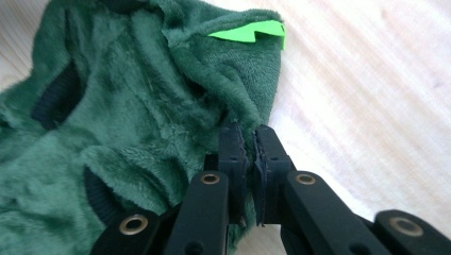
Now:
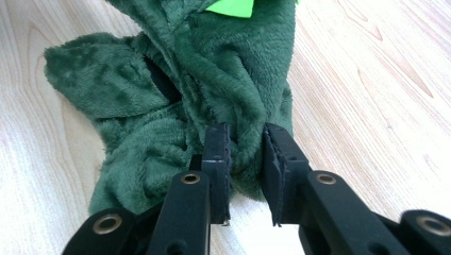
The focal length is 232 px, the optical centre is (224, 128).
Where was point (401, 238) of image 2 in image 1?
on the gripper
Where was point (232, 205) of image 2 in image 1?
hidden
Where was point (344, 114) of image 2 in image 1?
[360, 70]
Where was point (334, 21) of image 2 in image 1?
out of view
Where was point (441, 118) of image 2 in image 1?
out of view
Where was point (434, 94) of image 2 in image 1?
out of view
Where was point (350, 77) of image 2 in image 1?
[366, 17]
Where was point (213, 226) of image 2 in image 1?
hidden
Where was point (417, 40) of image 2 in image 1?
out of view
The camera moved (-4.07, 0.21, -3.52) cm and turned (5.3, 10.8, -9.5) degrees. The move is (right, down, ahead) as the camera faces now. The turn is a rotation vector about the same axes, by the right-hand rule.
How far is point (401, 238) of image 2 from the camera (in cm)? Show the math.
In image 1: it moves with the camera, so can't triangulate
Depth ≈ 5.6 cm
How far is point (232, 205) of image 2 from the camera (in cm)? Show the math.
In image 1: hidden, so can't triangulate
Depth ≈ 15.4 cm
